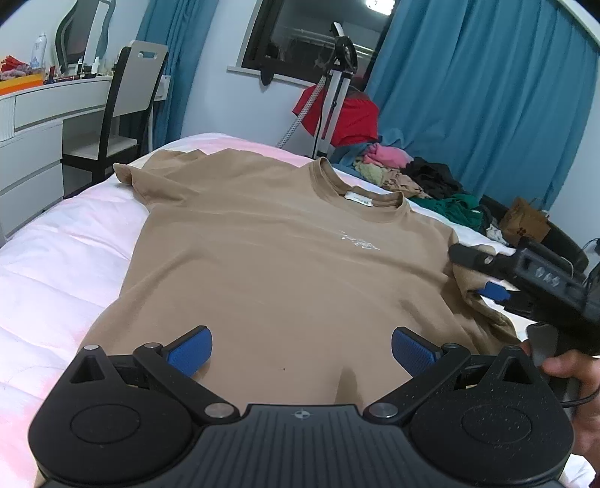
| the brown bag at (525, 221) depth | 52.0 inches |
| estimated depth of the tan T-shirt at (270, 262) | 10.6 inches |
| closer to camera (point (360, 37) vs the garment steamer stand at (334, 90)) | the garment steamer stand at (334, 90) |
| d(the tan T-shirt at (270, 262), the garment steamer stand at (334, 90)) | 37.7 inches |
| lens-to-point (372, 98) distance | 52.4 inches |
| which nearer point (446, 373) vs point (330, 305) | point (446, 373) |
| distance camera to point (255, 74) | 57.6 inches |
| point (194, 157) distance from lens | 15.9 inches |
